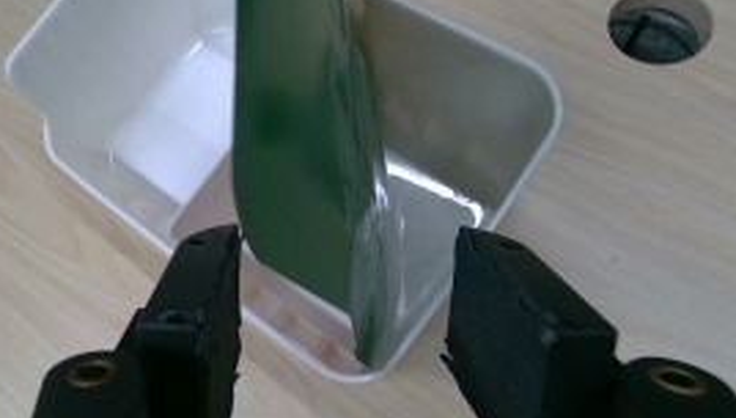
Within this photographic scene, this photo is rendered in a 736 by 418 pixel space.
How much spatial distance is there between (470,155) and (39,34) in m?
0.22

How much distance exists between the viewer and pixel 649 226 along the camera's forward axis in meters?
0.31

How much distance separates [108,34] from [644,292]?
29.8 cm

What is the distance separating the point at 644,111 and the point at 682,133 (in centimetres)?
2.1

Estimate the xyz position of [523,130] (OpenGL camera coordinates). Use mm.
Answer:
(64, 33, -263)

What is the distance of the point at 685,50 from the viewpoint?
34.9 centimetres

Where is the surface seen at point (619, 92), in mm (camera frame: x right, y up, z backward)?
(130, 61, -335)

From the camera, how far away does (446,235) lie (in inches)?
12.43

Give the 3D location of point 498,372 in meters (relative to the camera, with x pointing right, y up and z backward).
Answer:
(0.017, -0.022, -0.083)

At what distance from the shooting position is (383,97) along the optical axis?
308 mm

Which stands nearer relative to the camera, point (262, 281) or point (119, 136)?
point (262, 281)

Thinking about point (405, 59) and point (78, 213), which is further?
point (78, 213)

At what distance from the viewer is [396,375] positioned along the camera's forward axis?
0.29 m

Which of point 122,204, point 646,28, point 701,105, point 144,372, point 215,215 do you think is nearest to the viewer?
point 144,372

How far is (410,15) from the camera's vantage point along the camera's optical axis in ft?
0.81

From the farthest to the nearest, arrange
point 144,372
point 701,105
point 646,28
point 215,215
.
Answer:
point 646,28 > point 701,105 > point 215,215 > point 144,372

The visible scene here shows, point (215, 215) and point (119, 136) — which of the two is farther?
point (119, 136)

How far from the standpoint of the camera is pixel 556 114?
22.6cm

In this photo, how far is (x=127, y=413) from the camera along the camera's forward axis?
0.06 meters

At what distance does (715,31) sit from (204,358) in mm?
354

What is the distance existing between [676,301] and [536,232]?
0.224ft

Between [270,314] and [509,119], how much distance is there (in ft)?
0.50

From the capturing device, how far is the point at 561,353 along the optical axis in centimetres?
7.1
